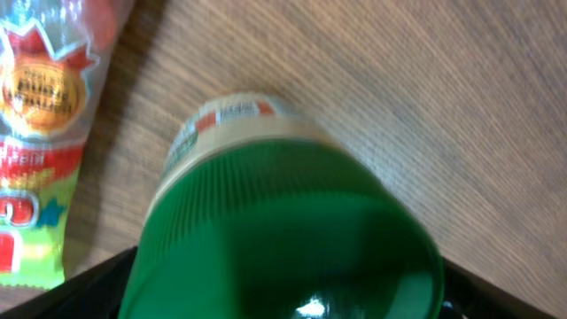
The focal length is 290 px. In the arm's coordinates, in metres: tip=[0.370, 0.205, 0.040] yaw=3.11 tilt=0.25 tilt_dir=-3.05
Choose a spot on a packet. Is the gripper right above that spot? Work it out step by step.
Packet: at (58, 32)
Spot straight below the gripper: (255, 190)
Offset right in the image ≈ -0.056 m
Offset up in the image ≈ 0.071 m
Image right, in the arm's axes = (cos(yaw), sin(yaw)) = (cos(3.11), sin(3.11)) = (-1.000, 0.032)
Image up, in the arm's axes = (-sin(yaw), cos(yaw)) = (-0.032, -1.000)
Move = offset right * image right + offset up * image up = -0.056 * (-1.000, 0.032) + 0.071 * (-0.032, -1.000) = (0.054, -0.073) m
Target = tip + move = (0.370, 0.205) + (0.054, -0.073) = (0.424, 0.132) m
Distance to move = sqrt(0.054^2 + (-0.073)^2) = 0.091 m
Lined up (within 0.02 m)? 0.091 >= 0.02, so no
